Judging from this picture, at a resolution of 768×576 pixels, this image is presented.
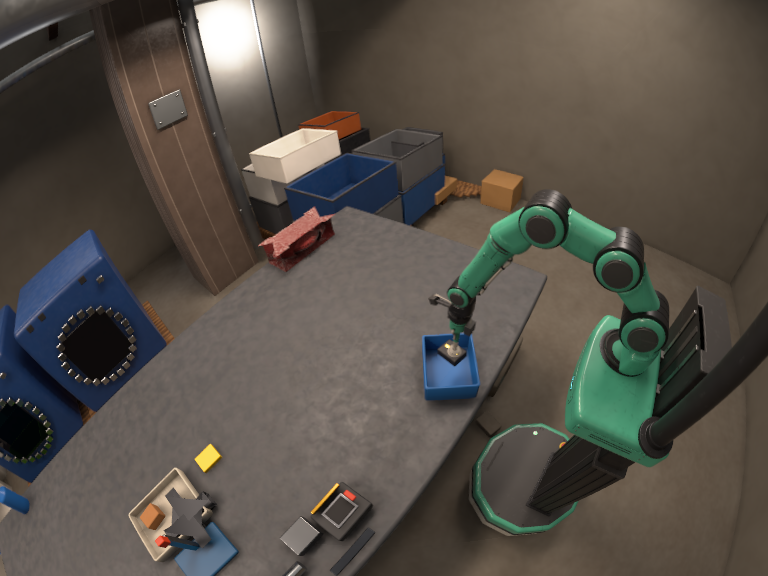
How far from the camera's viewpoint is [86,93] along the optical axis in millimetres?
1873

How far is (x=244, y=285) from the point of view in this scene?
1601mm

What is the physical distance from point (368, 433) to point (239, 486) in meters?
0.478

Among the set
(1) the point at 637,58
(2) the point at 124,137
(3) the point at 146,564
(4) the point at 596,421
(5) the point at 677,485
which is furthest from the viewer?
(2) the point at 124,137

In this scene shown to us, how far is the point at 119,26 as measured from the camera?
1.126 m

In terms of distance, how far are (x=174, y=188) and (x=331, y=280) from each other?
5.126 feet

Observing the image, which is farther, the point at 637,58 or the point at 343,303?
the point at 637,58

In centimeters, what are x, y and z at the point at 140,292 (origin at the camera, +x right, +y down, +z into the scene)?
(-263.7, 4.9, 289.3)

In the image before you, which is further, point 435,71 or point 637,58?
point 435,71

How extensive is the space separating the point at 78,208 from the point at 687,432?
549.7 cm

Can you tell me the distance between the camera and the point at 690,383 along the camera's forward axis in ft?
1.271

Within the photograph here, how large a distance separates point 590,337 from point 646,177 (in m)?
2.836

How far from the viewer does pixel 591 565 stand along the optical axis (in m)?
0.988

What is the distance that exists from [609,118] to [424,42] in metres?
2.034

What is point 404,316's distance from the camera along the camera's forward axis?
135.2cm

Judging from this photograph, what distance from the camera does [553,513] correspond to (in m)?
1.076

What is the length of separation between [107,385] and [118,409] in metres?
1.041

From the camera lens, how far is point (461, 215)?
10.582 ft

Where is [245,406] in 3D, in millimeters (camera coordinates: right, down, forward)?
(-516, 442, 1100)

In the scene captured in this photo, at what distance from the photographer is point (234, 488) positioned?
869 mm

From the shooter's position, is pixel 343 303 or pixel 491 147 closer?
pixel 343 303

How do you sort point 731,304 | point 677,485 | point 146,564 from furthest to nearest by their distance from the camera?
point 731,304 → point 677,485 → point 146,564

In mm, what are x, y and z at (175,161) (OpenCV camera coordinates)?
(-1526, -926, 1954)
